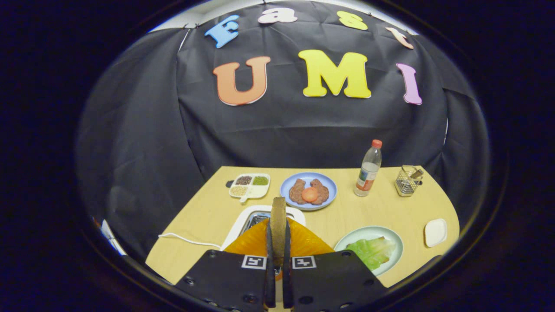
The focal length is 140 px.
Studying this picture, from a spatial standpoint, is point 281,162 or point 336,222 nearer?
point 336,222

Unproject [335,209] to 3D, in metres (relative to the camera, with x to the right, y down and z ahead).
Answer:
(0.180, 0.192, 0.411)

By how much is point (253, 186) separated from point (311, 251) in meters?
0.490

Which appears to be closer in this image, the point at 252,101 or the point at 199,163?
the point at 252,101

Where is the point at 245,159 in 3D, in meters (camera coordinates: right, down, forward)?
(-0.215, 0.004, 0.817)

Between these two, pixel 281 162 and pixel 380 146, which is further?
pixel 281 162

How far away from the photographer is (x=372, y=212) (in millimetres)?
361

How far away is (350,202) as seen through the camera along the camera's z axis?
425 mm

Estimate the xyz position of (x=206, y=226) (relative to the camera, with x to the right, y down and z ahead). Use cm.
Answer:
(-24.7, 25.6, 35.7)

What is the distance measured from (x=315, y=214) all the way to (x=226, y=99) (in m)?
0.746

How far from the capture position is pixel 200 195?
50.8cm

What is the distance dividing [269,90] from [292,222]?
0.697 m

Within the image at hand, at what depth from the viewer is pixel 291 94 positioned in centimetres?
63.7

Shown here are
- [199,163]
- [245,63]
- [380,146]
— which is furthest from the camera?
[199,163]

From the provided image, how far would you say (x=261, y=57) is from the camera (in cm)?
53.4

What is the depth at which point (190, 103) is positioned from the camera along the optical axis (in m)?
0.622

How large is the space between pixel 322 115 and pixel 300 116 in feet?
0.371

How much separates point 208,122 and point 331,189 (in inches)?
29.15

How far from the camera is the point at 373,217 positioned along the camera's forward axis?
1.111 feet

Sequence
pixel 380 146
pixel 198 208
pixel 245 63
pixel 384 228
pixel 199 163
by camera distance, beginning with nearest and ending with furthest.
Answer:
pixel 384 228 → pixel 380 146 → pixel 198 208 → pixel 245 63 → pixel 199 163

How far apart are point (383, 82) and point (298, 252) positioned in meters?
0.878

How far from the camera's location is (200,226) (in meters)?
0.351

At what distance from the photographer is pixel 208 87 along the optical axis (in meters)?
0.611
